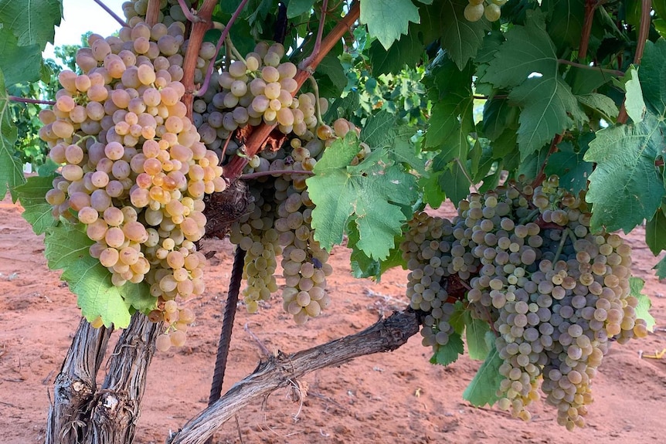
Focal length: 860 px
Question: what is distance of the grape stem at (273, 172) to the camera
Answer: approx. 31 inches

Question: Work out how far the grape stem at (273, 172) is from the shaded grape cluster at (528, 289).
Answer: approx. 13 inches

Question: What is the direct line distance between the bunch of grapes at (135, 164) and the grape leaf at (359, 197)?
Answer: approx. 8 inches

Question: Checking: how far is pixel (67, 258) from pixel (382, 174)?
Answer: approx. 11 inches

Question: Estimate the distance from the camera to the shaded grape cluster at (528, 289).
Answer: approx. 37 inches

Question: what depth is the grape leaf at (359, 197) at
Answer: approx. 30 inches

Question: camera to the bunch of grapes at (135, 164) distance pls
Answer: approx. 27 inches

